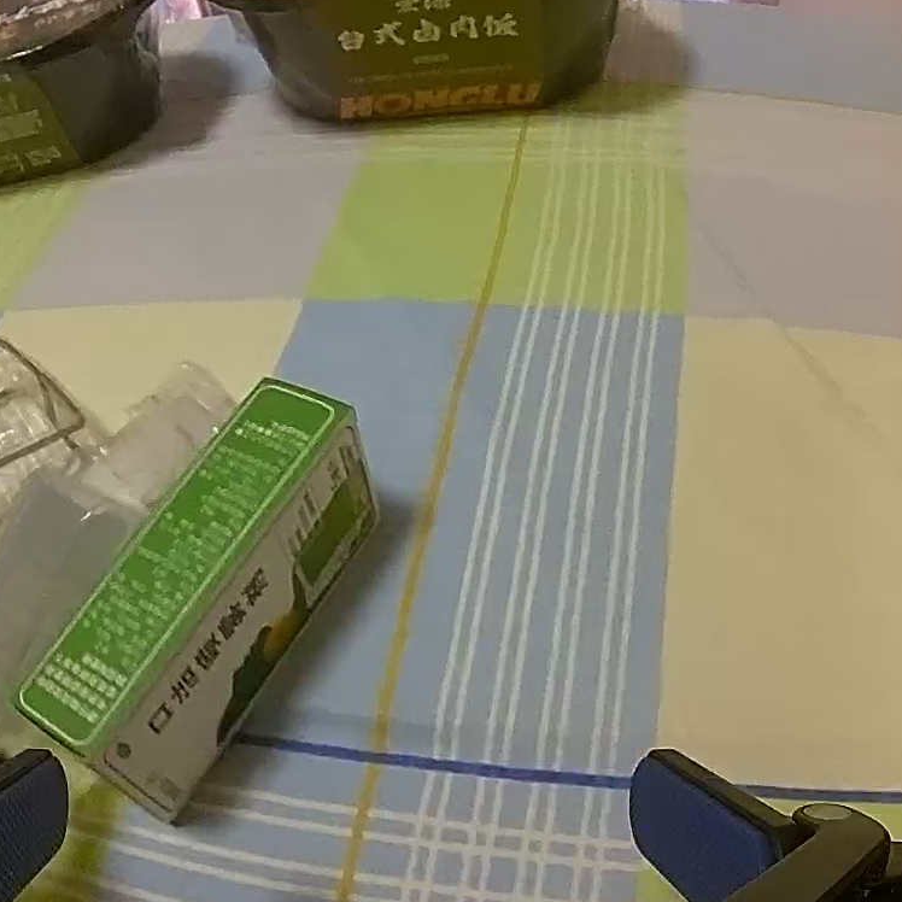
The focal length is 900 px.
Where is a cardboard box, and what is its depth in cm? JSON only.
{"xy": [150, 677], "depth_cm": 20.7}
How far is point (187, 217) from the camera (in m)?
0.39
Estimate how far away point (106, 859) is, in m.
0.24
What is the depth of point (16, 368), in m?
0.32
